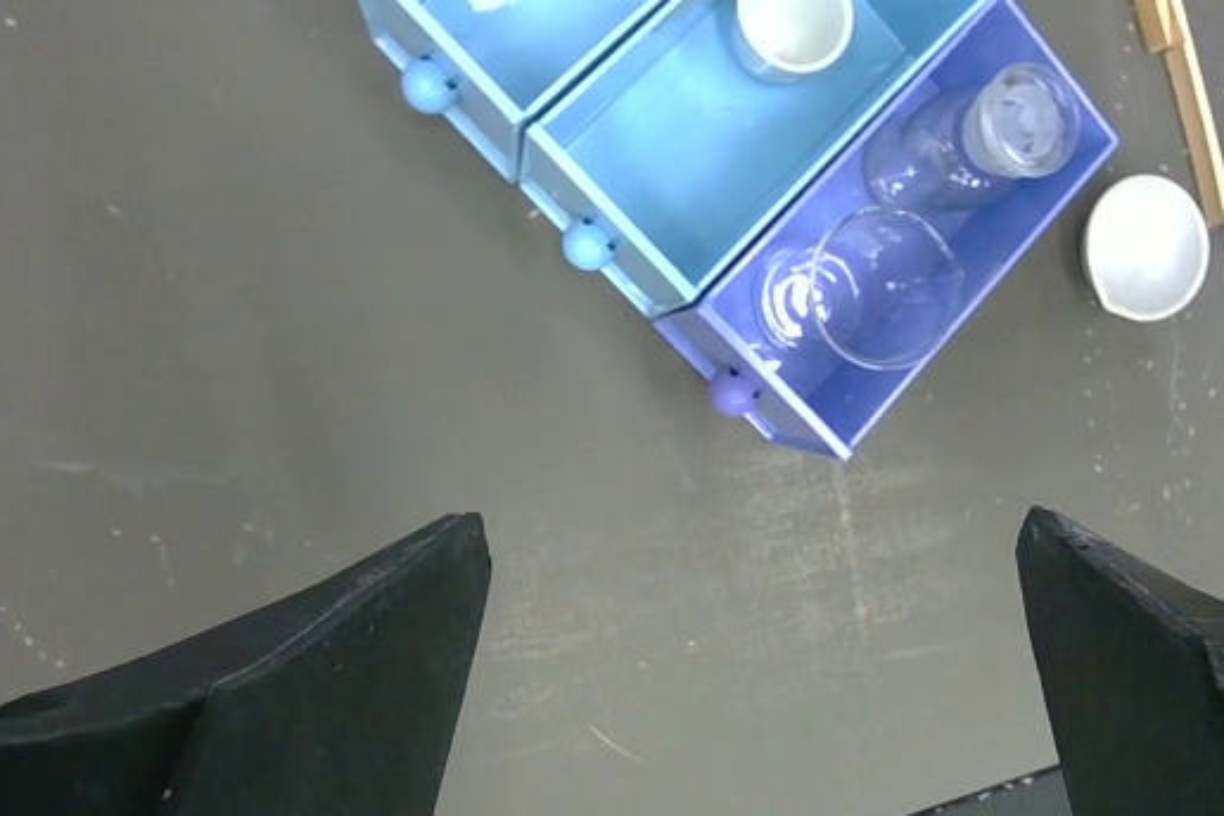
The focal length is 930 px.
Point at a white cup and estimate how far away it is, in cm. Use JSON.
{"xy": [795, 15], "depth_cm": 34.9}
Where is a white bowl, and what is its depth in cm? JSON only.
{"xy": [1149, 238], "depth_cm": 42.2}
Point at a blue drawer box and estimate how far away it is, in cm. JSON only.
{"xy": [674, 155], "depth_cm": 37.4}
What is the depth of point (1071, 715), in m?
0.124
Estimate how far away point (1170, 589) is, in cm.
10.7
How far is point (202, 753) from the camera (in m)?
0.074
